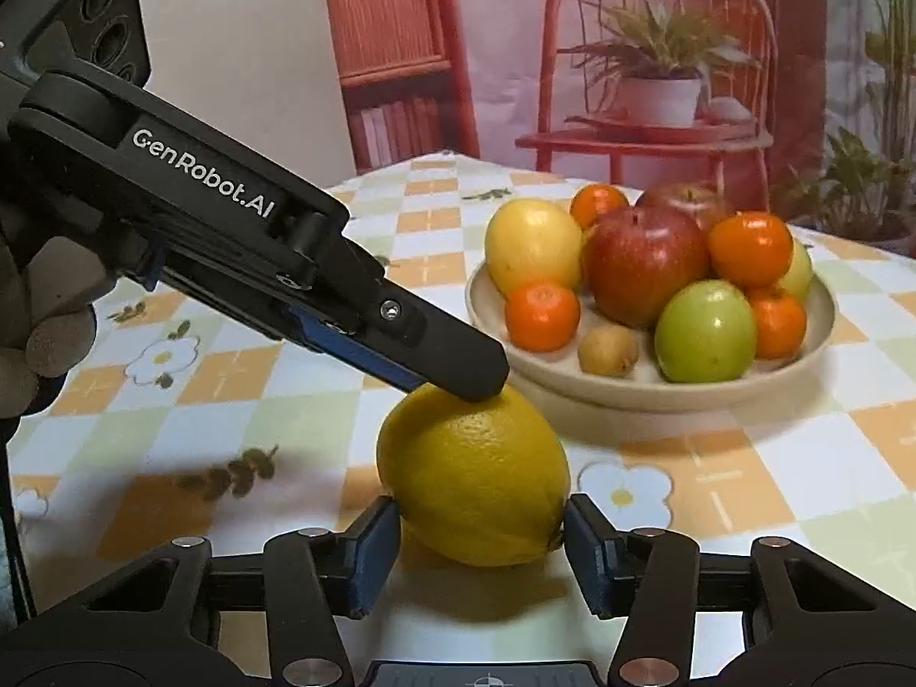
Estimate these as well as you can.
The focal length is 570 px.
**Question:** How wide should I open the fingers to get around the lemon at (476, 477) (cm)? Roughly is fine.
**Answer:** about 5 centimeters

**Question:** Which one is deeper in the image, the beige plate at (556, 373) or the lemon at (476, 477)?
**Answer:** the beige plate

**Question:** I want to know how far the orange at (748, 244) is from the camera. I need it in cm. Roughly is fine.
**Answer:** about 24 centimeters

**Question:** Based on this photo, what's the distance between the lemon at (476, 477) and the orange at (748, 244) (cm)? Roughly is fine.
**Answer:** about 18 centimeters

